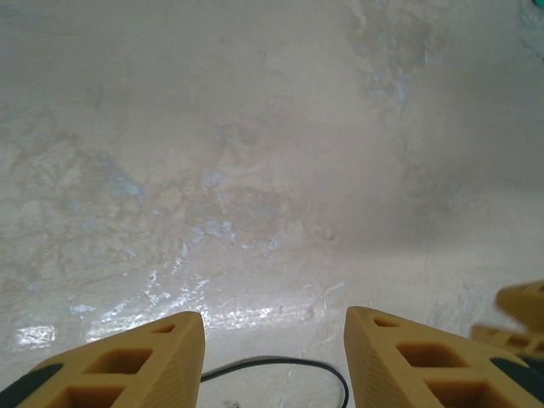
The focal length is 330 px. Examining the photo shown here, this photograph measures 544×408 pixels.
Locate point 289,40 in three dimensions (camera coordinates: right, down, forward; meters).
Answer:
(0.015, -0.113, 0.232)

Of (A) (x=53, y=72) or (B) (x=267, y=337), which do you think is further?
(B) (x=267, y=337)

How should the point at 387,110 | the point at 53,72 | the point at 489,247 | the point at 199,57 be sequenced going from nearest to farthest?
the point at 53,72 → the point at 199,57 → the point at 387,110 → the point at 489,247

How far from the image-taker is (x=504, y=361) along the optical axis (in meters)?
0.061

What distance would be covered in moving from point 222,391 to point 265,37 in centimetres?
24.9

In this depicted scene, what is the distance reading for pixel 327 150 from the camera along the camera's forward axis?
251 mm

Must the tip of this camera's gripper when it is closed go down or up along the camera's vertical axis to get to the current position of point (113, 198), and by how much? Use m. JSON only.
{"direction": "up", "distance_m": 0.036}

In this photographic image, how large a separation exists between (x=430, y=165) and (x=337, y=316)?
15.6 centimetres

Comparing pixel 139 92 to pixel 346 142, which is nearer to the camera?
pixel 139 92

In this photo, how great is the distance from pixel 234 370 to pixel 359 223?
0.146 m

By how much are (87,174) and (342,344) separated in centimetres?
22.9

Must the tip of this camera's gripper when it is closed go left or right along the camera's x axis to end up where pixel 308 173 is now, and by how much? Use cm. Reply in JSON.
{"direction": "right", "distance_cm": 2.8}

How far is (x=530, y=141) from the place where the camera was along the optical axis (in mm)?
348

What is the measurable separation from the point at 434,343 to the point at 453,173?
27.9 centimetres

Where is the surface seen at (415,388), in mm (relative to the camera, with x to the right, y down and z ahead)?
(24, 31, 54)

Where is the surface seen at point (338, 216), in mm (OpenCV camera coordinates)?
(55, 11, 260)

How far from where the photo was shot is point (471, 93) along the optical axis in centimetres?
30.7

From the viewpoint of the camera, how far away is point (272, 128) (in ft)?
0.762

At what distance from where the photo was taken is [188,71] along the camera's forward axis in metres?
0.207

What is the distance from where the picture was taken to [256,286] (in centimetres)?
23.8

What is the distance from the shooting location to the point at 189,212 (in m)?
0.215

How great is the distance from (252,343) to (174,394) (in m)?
0.182

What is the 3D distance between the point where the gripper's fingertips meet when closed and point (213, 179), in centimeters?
14.0

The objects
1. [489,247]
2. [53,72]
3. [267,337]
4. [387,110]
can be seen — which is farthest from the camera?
[489,247]

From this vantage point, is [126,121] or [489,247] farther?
[489,247]

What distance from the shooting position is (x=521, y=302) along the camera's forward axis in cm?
21.6

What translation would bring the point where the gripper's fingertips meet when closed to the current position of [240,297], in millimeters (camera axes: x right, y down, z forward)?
(-21, 34, 140)
